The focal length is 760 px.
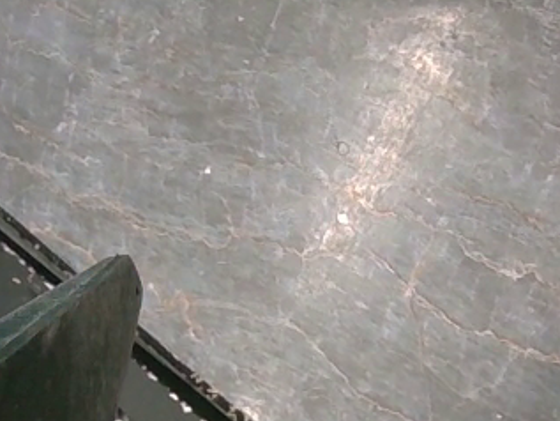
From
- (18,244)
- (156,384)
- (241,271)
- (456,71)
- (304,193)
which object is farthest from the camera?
(18,244)

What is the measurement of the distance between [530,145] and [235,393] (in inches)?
9.79

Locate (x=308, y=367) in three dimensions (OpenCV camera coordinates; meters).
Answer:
(0.019, 0.096, 0.472)

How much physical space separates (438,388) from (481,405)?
0.026 meters

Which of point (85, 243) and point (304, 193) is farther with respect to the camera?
point (85, 243)

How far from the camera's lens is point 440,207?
0.413m

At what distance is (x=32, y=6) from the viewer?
1.816 feet

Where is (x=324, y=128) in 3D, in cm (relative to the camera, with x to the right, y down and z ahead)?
(2.7, -4.8, 44.5)

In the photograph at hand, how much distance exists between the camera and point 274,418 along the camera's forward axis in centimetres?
48.9

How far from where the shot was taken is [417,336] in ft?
1.412

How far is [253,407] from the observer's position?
1.629 feet

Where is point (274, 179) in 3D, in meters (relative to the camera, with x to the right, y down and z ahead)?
(-0.002, -0.019, 0.467)

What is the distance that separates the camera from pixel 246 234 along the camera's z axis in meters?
0.482

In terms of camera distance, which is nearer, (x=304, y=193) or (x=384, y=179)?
(x=384, y=179)

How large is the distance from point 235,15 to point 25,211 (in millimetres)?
230

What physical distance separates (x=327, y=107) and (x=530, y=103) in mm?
118

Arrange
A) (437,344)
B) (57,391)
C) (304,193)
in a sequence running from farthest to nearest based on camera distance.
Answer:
(304,193)
(437,344)
(57,391)

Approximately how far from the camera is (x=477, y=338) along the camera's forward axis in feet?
1.351

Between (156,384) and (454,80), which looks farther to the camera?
(156,384)

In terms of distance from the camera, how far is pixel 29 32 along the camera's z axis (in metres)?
0.558

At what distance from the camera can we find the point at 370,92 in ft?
1.400

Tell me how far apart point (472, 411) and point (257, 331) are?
14.3 cm

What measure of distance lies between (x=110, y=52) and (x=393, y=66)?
206 millimetres
